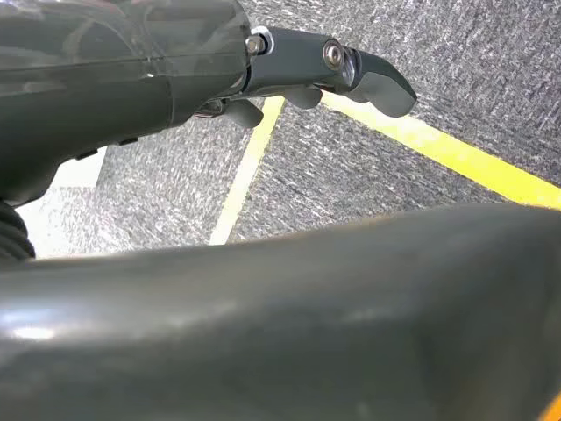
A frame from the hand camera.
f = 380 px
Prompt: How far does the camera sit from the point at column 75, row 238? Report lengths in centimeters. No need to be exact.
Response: 120 centimeters, roughly.

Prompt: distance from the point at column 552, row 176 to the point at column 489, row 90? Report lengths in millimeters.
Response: Roughly 155 millimeters.

